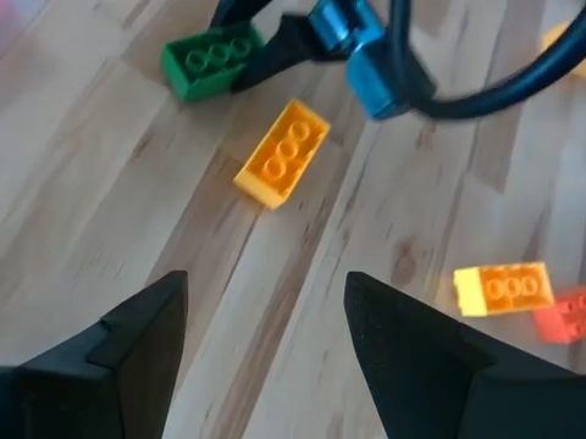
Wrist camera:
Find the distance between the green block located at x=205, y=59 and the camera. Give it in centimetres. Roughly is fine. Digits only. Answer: 24
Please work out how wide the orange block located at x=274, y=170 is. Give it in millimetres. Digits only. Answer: 32
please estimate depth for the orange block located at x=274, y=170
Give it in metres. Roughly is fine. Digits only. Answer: 0.24
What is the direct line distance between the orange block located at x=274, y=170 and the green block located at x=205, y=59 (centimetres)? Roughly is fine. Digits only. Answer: 8
